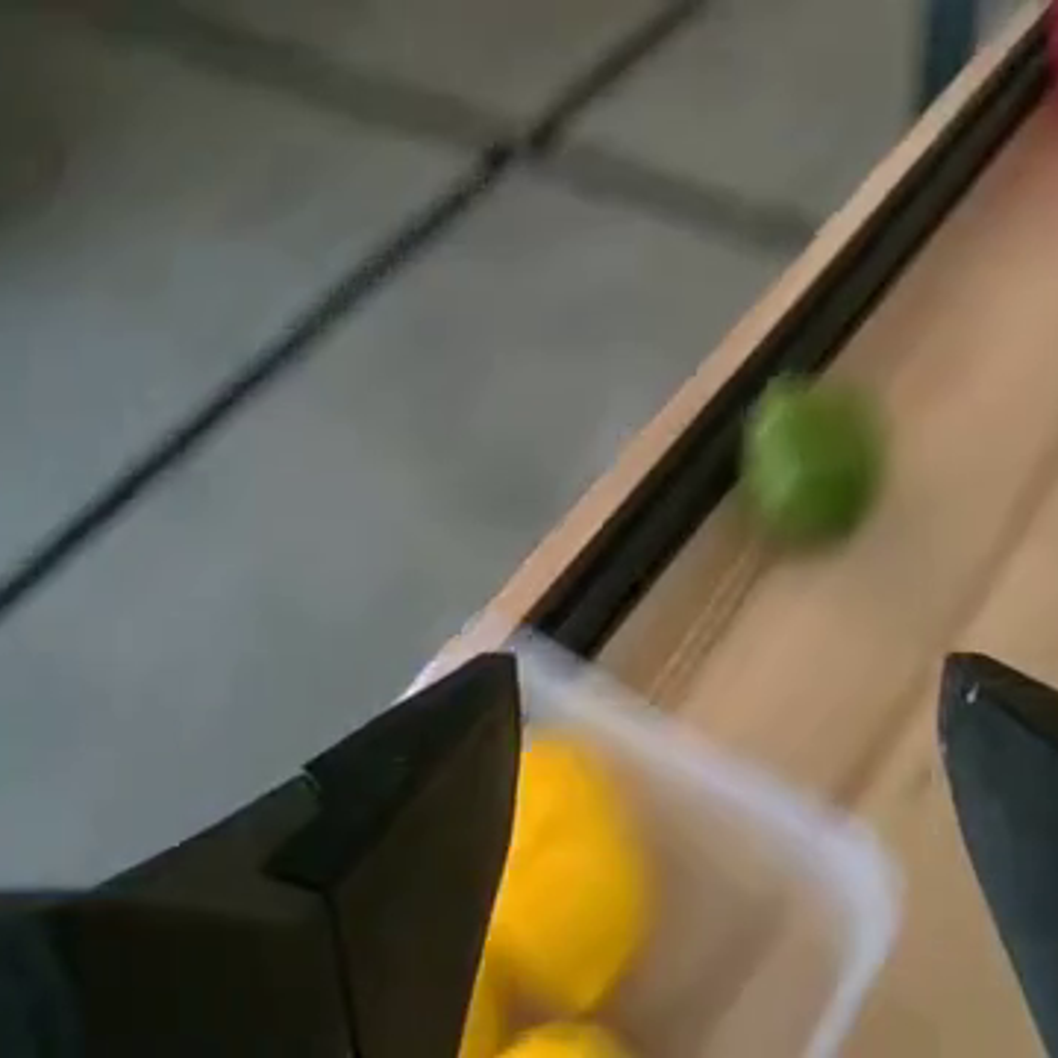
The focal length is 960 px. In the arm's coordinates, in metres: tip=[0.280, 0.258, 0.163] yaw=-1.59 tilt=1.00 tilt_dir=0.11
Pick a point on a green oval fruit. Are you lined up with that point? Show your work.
Green oval fruit: at (815, 439)
Where the gripper would land, going straight down: (827, 1000)
Gap right in the picture ≈ 0.015 m
Gap up in the picture ≈ 0.152 m
Picture right, in the arm's axes = (cos(yaw), sin(yaw)) = (cos(-1.59), sin(-1.59)) = (-0.019, -1.000)
Picture up, in the arm's axes = (-sin(yaw), cos(yaw)) = (1.000, -0.019)
Move = gap right · picture right + gap up · picture up = 0.015 · (-0.019, -1.000) + 0.152 · (1.000, -0.019) = (0.152, -0.018) m
Target = tip + move = (0.280, 0.258) + (0.152, -0.018) = (0.432, 0.240) m
Length of the move = √(0.152² + (-0.018)²) = 0.153 m
Lined up (within 0.02 m)? 0.153 ≥ 0.02, so no
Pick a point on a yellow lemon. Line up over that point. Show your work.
Yellow lemon: at (568, 927)
Where the gripper would land, going straight down: (827, 1000)
Gap right in the picture ≈ -0.056 m
Gap up in the picture ≈ 0.010 m
Picture right, in the arm's axes = (cos(yaw), sin(yaw)) = (cos(-1.59), sin(-1.59)) = (-0.019, -1.000)
Picture up, in the arm's axes = (-sin(yaw), cos(yaw)) = (1.000, -0.019)
Move = gap right · picture right + gap up · picture up = -0.056 · (-0.019, -1.000) + 0.010 · (1.000, -0.019) = (0.011, 0.056) m
Target = tip + move = (0.280, 0.258) + (0.011, 0.056) = (0.291, 0.314) m
Length of the move = √(0.011² + 0.056²) = 0.057 m
Lined up before moving (within 0.02 m)? 0.057 ≥ 0.02, so no
